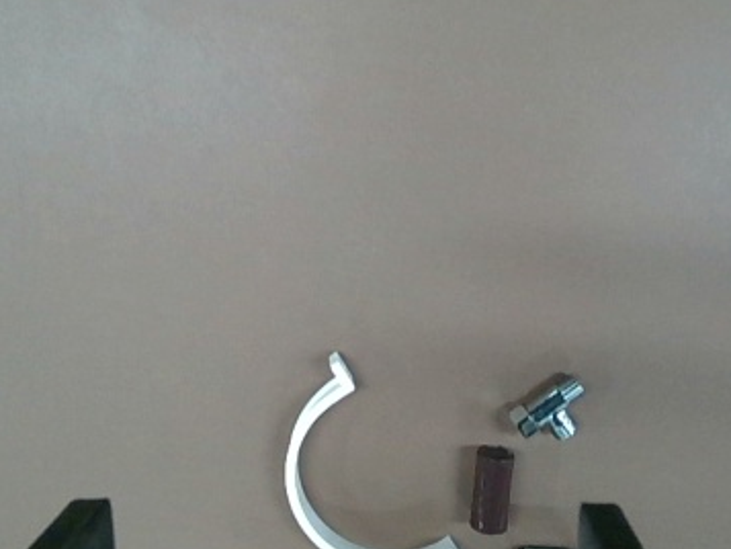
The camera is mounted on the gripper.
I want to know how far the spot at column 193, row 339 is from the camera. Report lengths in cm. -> 60.6
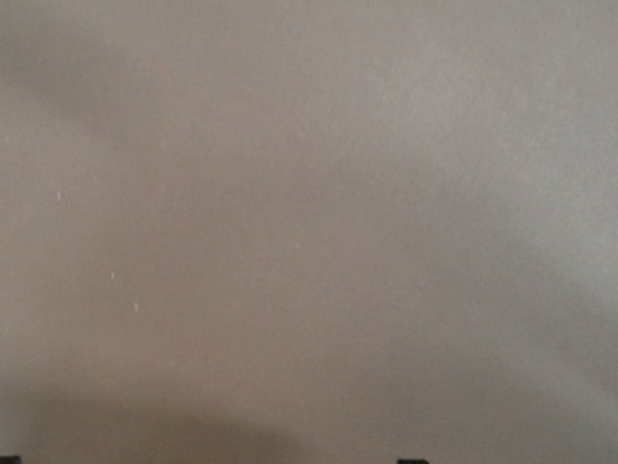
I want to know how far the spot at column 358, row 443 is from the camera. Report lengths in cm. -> 46.3
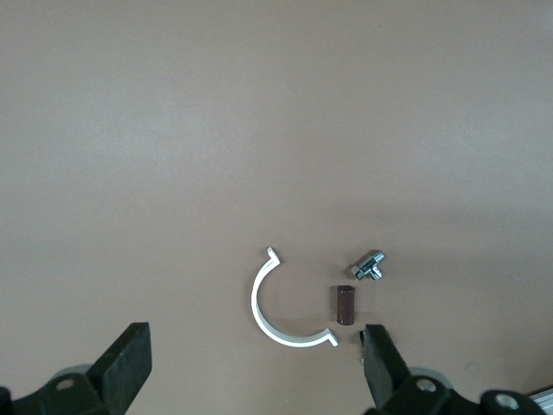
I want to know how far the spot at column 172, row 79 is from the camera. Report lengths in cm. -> 58.4
